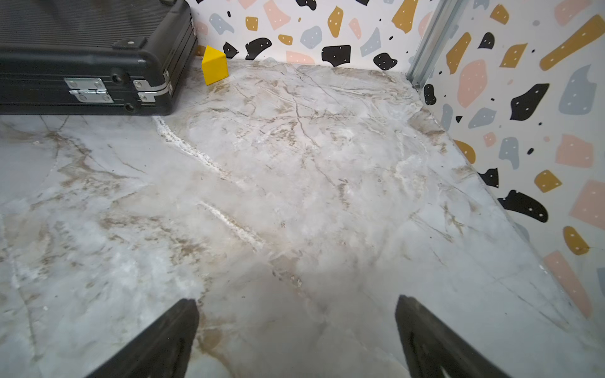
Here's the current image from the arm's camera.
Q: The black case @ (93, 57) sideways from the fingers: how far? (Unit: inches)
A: 7.7 left
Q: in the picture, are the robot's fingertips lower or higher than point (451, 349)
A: higher
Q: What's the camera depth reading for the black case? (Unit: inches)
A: 7.9
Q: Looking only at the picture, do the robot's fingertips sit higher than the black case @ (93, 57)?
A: no
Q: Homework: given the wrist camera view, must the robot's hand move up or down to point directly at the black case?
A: up
